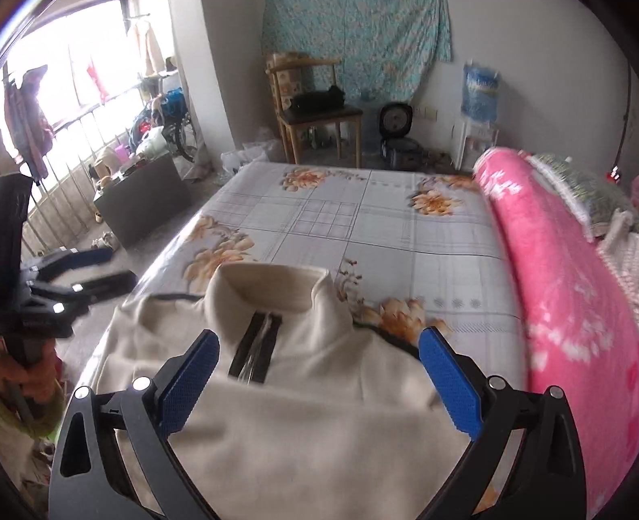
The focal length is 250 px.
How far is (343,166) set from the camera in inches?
60.22

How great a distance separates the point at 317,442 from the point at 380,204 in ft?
1.243

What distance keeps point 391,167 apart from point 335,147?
49.9 centimetres

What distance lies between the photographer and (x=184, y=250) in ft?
1.301

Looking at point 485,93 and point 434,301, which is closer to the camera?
point 434,301

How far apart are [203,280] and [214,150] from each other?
5.223 feet

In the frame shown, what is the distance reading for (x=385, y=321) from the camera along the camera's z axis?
27.4cm

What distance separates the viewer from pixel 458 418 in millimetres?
63

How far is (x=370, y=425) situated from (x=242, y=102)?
72.03 inches

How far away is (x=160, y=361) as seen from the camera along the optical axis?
25.0 centimetres

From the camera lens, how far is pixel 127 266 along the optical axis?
1.117 m

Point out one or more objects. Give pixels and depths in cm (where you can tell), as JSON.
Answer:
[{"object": "bed", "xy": [380, 222], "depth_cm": 39.3}, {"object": "dark-edged zip", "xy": [257, 346], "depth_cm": 25.8}, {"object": "pink blanket", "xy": [562, 303]}, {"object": "jacket", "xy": [320, 421], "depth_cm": 18.7}]

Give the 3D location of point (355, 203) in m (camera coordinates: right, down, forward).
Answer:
(0.065, -0.101, 0.438)

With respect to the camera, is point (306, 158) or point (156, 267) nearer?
point (156, 267)

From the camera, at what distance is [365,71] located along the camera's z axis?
1342 mm

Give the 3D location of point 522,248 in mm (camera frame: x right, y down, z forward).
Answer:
(332, -20, 306)

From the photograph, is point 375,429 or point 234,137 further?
point 234,137

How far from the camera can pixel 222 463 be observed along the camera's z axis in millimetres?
165
